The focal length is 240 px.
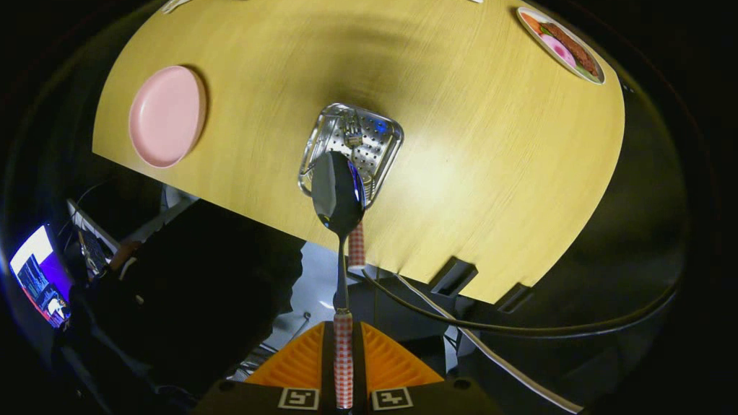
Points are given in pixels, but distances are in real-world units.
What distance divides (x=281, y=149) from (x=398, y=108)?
0.162 m

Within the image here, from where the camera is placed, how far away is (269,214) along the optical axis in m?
0.346

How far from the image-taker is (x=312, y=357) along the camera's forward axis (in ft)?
0.282

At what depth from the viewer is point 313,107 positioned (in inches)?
10.47

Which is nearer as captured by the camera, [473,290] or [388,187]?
[388,187]

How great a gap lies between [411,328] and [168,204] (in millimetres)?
1901

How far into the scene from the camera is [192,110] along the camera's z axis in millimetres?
257

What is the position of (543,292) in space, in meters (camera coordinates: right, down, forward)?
(0.376, 0.185, 0.368)

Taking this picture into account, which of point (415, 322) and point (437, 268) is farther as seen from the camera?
point (415, 322)

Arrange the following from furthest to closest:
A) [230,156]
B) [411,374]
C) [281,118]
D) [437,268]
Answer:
[437,268]
[230,156]
[281,118]
[411,374]

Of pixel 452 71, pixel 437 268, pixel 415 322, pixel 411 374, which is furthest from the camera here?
pixel 415 322

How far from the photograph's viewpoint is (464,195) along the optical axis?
1.003ft

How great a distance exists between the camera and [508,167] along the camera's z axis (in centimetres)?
27.9

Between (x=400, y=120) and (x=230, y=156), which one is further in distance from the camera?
(x=230, y=156)

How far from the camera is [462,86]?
0.237m

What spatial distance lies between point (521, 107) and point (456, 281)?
1.070ft

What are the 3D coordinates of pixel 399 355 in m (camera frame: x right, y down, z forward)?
(0.017, 0.078, 0.090)

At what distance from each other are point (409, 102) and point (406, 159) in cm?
8.3

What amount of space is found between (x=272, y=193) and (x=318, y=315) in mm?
1621

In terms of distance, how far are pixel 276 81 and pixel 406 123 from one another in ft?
0.580

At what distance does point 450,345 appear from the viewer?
136.6cm

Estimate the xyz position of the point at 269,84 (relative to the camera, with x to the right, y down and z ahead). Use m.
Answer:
(-0.122, -0.191, 0.251)

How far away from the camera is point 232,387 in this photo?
0.048 metres
